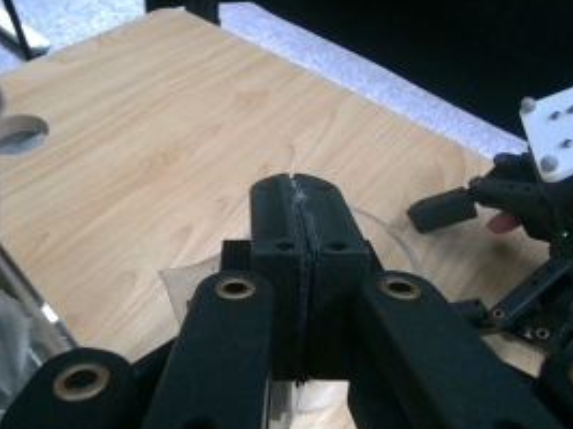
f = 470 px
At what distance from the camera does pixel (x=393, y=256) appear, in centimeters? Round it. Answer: 32 cm
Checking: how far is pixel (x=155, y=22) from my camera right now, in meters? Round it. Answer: 0.48 m
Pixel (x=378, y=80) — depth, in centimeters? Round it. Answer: 142 cm
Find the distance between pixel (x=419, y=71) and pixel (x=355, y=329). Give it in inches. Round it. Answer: 50 in
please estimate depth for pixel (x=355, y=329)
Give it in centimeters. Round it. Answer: 8 cm
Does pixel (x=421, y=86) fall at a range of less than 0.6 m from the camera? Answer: No
